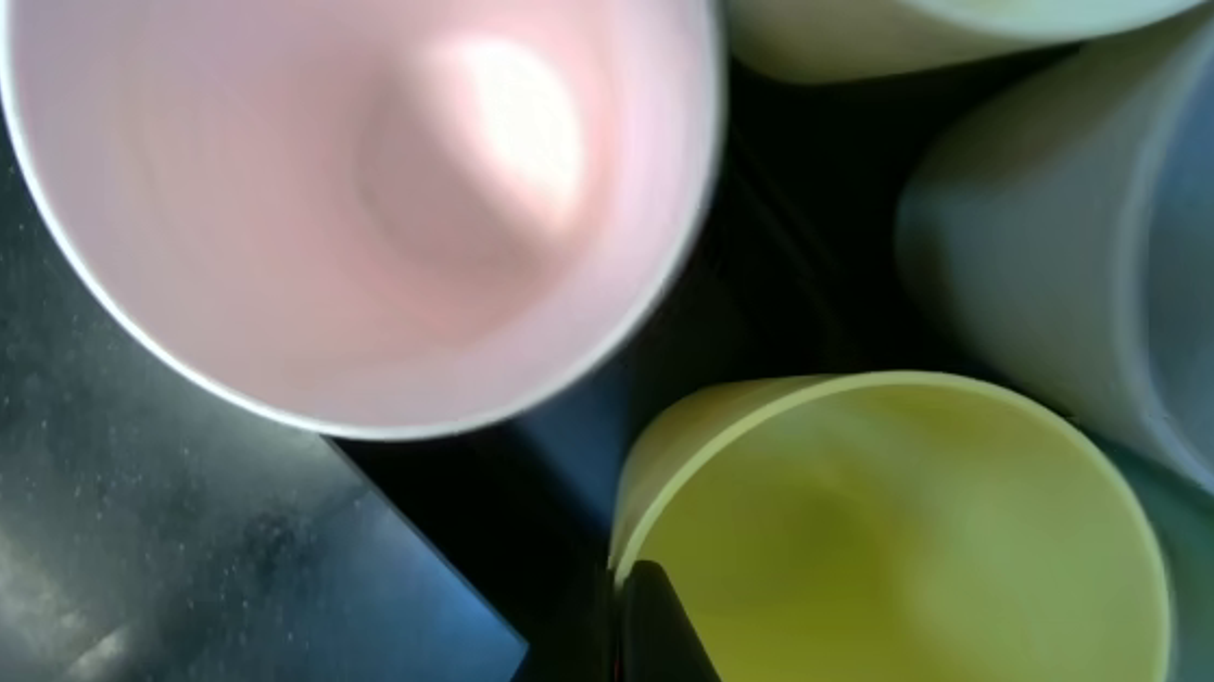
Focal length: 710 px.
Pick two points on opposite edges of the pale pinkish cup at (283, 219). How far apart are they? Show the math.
Real size ≈ 7.1 cm
Edges: (46, 219), (698, 219)
Apparent size = 698 − 46 = 652 px
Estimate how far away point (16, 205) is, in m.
0.16
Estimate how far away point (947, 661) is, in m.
0.13
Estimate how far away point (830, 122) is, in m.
0.16
